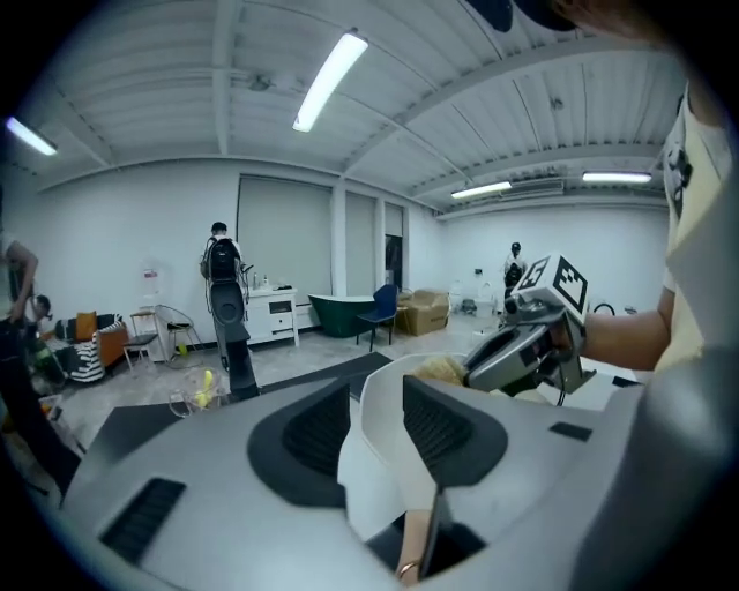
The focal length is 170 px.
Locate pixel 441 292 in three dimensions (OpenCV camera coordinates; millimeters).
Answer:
(1180, -6, 2890)

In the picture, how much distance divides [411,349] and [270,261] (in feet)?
8.08

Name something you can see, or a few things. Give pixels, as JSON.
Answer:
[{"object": "pan", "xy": [380, 463]}]

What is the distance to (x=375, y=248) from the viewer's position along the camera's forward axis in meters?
3.62

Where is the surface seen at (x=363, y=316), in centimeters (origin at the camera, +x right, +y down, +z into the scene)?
(-13.7, 32.8, 236.6)

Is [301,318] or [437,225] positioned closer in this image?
[301,318]

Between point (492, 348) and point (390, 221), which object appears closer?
point (492, 348)

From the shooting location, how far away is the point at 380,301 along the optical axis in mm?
2472

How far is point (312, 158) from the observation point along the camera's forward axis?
237.4 cm

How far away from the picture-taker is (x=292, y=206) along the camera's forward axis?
2.60 m

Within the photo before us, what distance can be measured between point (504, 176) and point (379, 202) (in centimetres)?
256.5

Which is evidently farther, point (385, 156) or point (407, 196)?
point (407, 196)

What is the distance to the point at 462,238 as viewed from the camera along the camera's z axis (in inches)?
166.91

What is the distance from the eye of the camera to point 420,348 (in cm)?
222.9

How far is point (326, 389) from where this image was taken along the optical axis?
0.260 feet

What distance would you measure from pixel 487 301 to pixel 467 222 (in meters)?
2.17

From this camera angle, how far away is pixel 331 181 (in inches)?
111.41

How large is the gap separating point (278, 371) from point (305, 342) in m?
0.75
